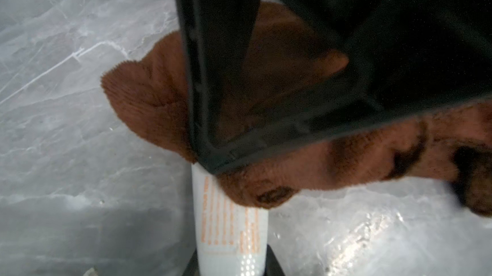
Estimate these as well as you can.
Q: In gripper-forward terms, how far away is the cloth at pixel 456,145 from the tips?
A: The cloth at pixel 456,145: 23 mm.
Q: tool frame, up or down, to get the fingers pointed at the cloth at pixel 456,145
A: Move the gripper up.
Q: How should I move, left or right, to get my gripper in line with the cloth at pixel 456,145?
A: From what I can see, right.
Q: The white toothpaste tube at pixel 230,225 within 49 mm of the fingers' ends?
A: yes
